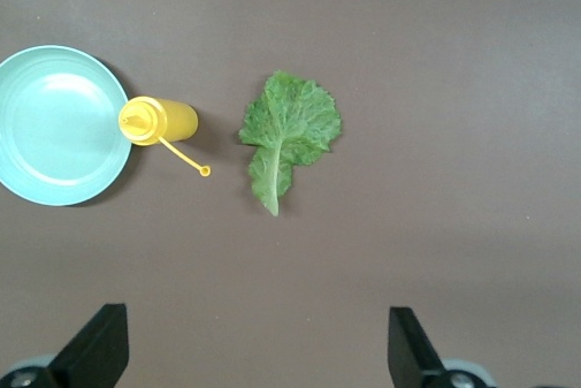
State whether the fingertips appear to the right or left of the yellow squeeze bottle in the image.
Right
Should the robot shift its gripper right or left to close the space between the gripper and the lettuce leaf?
Right
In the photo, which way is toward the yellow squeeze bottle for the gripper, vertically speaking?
Up
